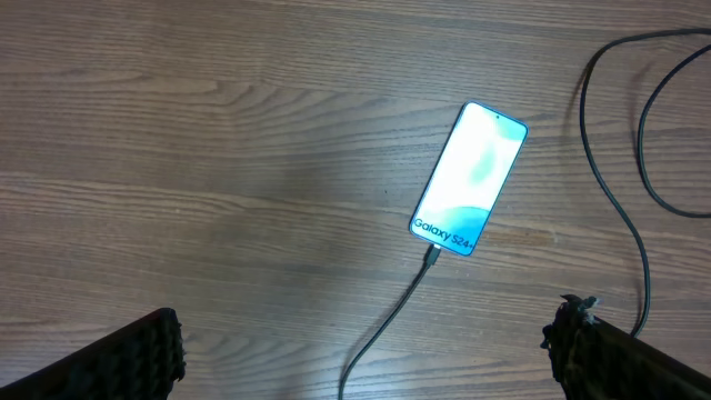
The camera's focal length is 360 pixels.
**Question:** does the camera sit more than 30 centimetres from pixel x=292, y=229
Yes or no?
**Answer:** yes

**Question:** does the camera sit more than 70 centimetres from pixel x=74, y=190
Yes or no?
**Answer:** no

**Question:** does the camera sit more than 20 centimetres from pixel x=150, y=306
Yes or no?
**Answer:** yes

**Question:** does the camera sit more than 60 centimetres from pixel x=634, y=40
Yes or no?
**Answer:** no

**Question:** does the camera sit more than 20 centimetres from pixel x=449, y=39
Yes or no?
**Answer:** yes

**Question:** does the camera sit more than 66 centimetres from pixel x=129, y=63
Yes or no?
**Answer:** no

